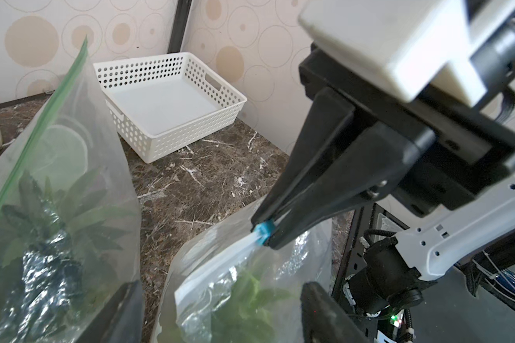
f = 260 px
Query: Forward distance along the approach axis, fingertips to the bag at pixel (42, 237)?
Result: 1.9 in from the fingertips.
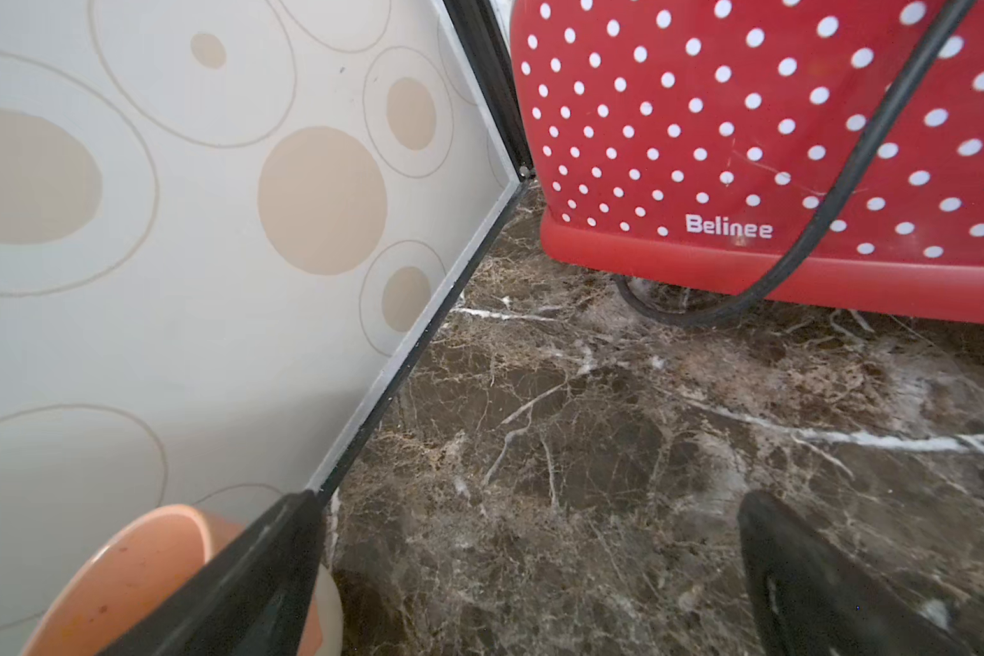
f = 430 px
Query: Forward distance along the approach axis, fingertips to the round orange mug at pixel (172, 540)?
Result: 2.2 in from the fingertips.
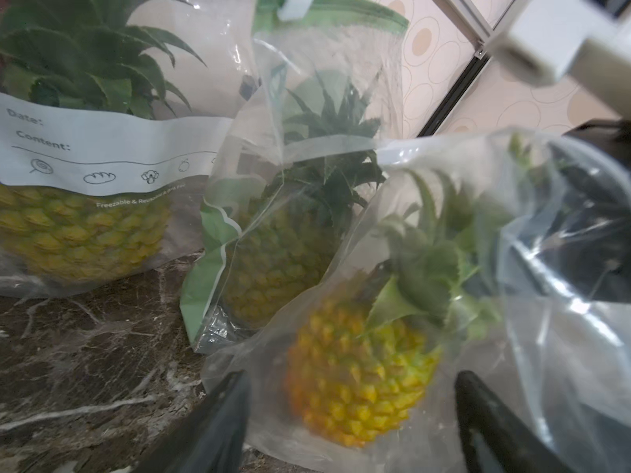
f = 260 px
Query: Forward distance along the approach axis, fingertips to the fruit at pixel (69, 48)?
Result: 3.4 in from the fingertips.
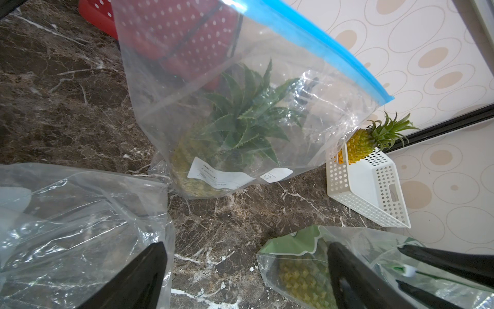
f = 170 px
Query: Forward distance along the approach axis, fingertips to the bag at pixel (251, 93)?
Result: 2.5 in from the fingertips.
